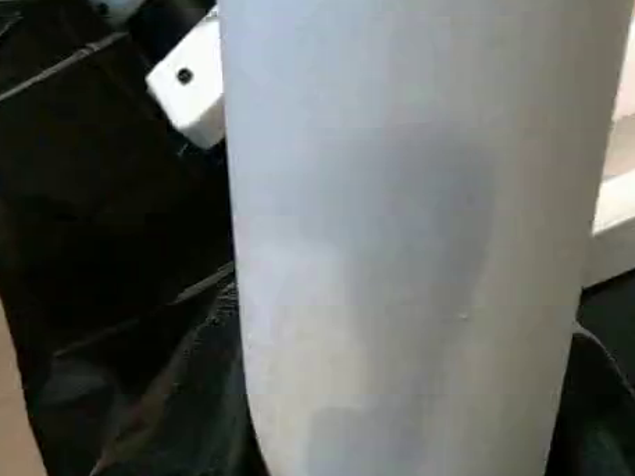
closer: the tube at (423, 247) or the point at (2, 103) ... The tube at (423, 247).
the point at (127, 102) camera depth ... 41.7 centimetres.
depth excess of the point at (141, 374) over the point at (250, 397) ... 16.5 centimetres.
